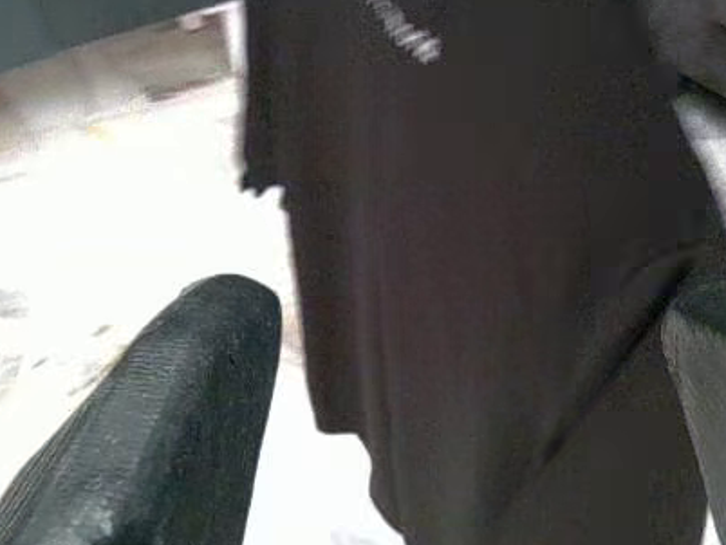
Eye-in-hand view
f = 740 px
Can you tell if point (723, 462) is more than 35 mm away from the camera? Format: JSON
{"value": true}
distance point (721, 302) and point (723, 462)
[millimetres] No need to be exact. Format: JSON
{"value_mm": 20}
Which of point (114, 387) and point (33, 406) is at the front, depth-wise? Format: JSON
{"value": "point (114, 387)"}
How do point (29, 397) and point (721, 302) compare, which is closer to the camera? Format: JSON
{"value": "point (721, 302)"}
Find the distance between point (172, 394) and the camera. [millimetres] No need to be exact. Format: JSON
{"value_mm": 69}
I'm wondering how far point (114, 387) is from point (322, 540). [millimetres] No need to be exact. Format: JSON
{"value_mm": 909}
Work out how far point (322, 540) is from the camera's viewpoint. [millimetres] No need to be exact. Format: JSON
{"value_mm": 920}
